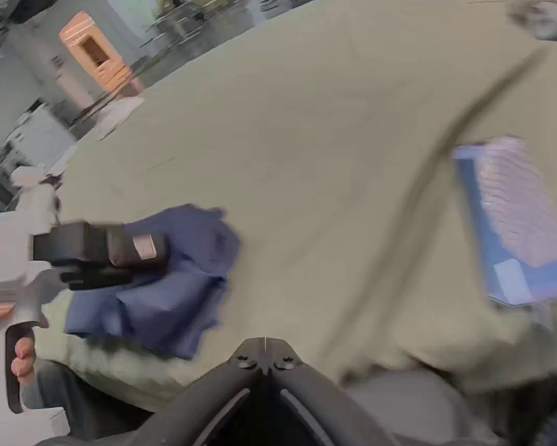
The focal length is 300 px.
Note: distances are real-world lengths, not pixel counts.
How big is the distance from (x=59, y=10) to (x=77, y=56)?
136.4 centimetres

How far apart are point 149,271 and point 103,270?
43mm

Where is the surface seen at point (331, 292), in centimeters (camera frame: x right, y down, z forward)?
(4.1, 5.3, 22.2)

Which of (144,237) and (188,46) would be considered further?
(188,46)

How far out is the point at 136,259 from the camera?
23.5cm

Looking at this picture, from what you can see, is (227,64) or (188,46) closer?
(227,64)

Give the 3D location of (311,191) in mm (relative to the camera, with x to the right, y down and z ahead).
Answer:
(33, -32, 297)

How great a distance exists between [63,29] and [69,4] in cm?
66.2

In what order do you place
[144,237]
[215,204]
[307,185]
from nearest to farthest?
[144,237] < [307,185] < [215,204]

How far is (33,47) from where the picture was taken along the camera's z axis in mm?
4786

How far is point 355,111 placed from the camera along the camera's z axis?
13.55 inches

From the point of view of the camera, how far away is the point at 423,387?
16.2cm

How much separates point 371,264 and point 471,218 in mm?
87

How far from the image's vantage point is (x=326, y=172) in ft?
0.997

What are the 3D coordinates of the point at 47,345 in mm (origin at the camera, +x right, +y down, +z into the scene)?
(-367, 201, 353)

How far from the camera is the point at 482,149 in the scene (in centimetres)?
22.3

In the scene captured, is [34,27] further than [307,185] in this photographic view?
Yes

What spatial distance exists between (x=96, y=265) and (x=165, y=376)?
0.119 m

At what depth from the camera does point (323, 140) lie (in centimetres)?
33.8

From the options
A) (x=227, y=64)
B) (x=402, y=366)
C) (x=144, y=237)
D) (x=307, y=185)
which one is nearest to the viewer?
(x=402, y=366)

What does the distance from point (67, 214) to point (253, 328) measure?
681 mm

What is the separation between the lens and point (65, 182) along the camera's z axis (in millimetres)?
877

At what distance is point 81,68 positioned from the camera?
563.9cm
